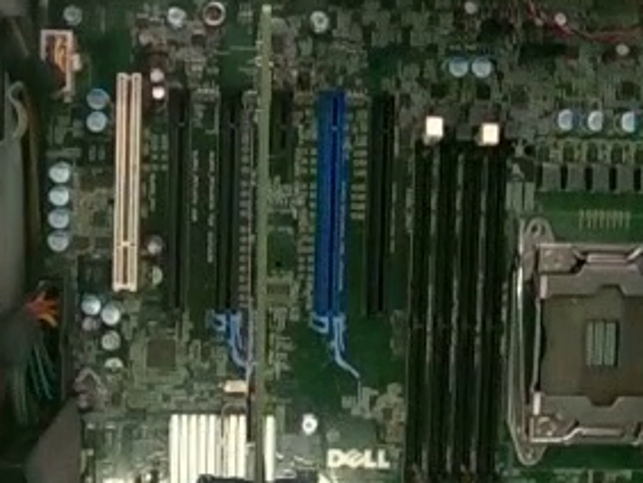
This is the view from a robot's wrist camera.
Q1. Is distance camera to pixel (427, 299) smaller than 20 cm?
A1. No.

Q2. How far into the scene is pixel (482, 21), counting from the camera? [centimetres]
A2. 37.5 cm.

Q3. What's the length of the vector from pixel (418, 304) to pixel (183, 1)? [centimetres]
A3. 15.7 cm.

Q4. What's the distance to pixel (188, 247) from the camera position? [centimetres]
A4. 36.2 cm.

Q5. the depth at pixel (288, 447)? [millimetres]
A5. 374 mm.

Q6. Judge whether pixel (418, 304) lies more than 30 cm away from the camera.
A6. Yes.

